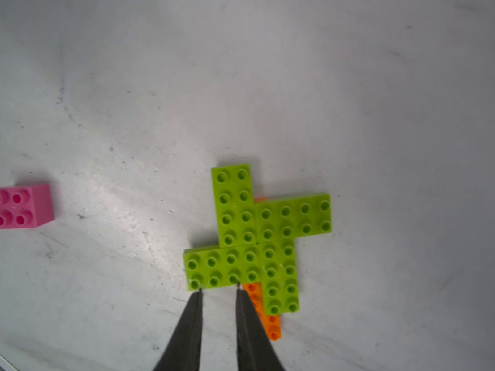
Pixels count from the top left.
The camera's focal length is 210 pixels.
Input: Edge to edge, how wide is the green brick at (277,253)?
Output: I'd estimate 31 millimetres.
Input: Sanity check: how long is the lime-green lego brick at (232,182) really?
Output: It measures roughly 62 millimetres.
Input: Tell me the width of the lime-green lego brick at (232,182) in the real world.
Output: Around 31 millimetres, I'd say.
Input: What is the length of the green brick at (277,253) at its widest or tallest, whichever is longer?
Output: About 60 millimetres, I think.
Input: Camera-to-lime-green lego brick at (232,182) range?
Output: About 168 millimetres from the camera.
